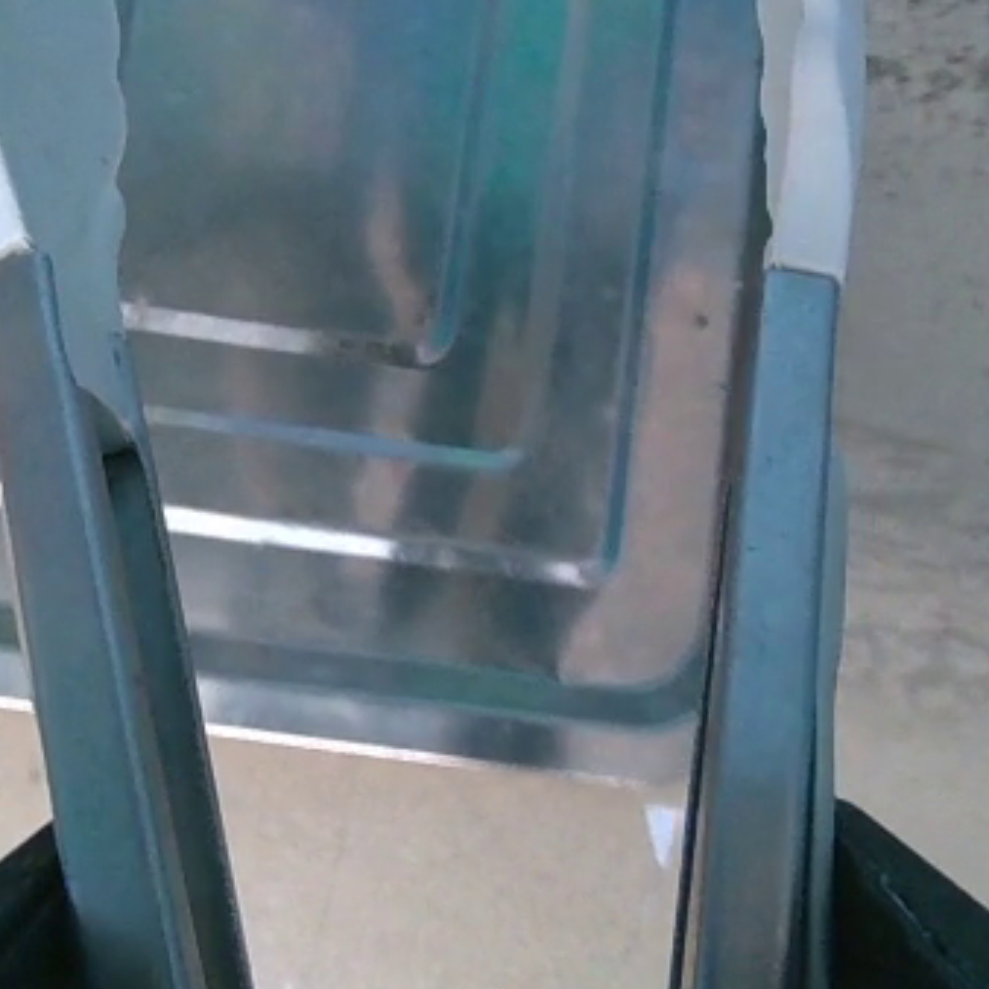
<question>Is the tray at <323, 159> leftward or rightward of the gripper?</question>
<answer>Left</answer>
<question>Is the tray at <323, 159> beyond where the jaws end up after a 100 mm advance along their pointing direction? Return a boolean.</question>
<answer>True</answer>
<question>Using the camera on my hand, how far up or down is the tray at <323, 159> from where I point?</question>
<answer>13 mm up</answer>
